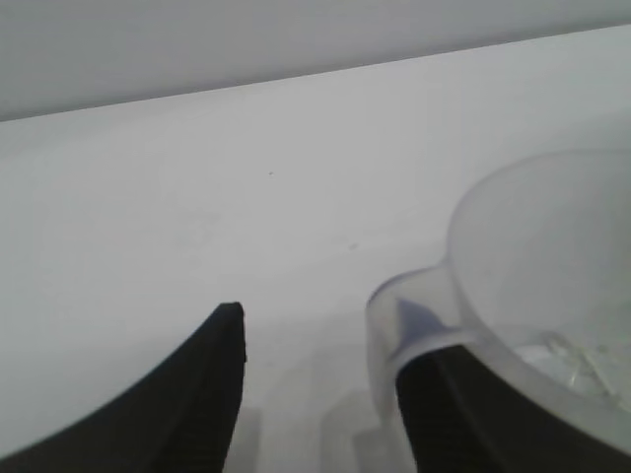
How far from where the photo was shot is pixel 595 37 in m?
0.360

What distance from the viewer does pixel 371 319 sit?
19.3 cm

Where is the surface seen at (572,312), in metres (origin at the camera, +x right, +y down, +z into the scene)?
(0.092, 0.033, 0.187)

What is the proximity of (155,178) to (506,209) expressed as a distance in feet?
0.609

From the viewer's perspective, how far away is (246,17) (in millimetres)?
342

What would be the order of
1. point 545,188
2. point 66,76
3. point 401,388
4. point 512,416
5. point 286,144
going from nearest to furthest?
point 512,416
point 401,388
point 545,188
point 286,144
point 66,76

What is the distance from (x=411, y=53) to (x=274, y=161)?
155mm

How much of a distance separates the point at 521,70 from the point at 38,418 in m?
0.325

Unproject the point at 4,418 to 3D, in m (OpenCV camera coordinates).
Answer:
(-0.109, 0.067, 0.177)

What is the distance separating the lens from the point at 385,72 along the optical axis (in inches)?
14.13

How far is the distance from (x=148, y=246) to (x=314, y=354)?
0.103 meters

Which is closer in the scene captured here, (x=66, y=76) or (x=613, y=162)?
(x=613, y=162)

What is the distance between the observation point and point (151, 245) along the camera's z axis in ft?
0.790

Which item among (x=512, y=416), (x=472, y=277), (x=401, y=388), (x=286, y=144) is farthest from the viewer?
(x=286, y=144)

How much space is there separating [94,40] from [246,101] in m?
0.108

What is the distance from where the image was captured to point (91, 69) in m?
0.354

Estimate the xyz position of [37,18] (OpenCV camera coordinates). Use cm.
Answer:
(-18.2, -13.2, 33.0)

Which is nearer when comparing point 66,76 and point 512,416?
point 512,416

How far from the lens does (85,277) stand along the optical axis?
229mm

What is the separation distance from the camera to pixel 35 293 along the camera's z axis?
0.224m

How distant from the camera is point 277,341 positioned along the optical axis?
19.0 cm

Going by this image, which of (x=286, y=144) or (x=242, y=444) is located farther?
(x=286, y=144)

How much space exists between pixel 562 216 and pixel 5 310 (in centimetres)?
24.4
